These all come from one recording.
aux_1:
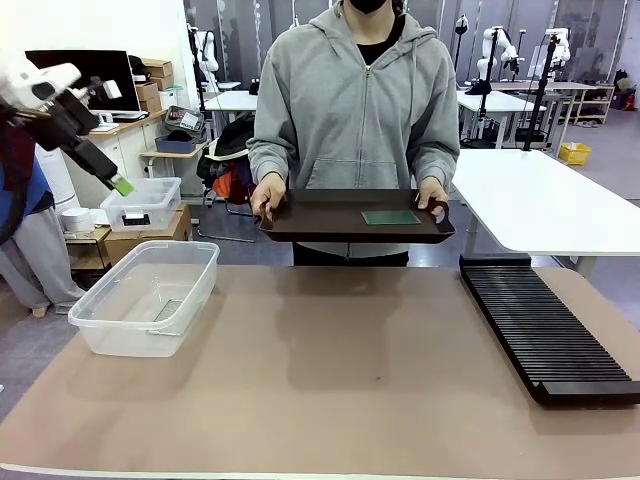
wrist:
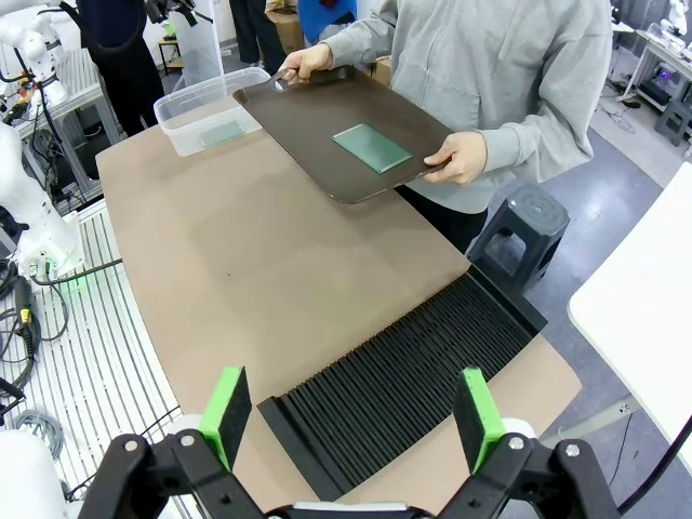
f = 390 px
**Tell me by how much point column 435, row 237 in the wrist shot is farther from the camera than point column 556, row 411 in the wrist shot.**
0.212 metres

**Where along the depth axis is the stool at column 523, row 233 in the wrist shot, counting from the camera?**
1.461 metres

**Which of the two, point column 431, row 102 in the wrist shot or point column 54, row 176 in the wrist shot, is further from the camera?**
point column 54, row 176 in the wrist shot

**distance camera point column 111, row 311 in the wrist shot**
0.808 metres

